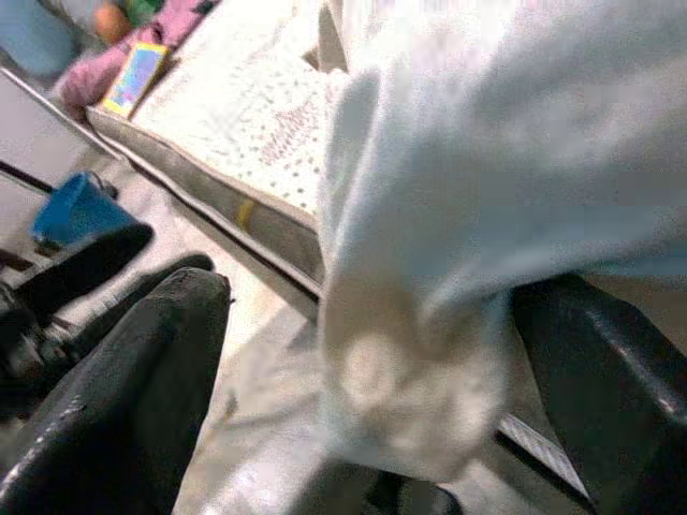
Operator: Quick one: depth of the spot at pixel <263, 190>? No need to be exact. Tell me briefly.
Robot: Somewhere near 42 centimetres.
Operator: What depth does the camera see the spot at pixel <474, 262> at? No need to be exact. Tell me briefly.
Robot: The spot at pixel <474, 262> sits about 9 centimetres away.
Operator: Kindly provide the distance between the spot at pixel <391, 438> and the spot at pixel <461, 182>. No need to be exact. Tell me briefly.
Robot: 7 centimetres or so.
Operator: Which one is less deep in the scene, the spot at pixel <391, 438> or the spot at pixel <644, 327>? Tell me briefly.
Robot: The spot at pixel <644, 327>, I think.
